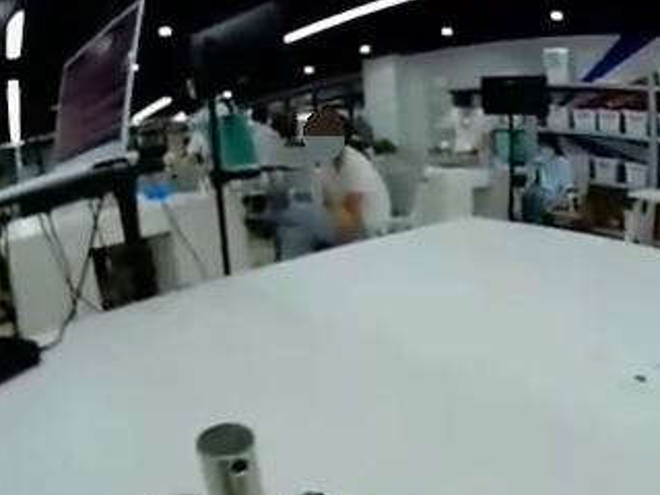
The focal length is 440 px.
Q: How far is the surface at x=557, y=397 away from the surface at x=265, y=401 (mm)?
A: I get 193 millimetres.
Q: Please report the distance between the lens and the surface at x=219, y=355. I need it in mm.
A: It's roughly 335 millimetres from the lens.
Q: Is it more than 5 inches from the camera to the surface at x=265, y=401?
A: yes
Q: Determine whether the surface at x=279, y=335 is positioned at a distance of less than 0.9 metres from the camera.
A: yes
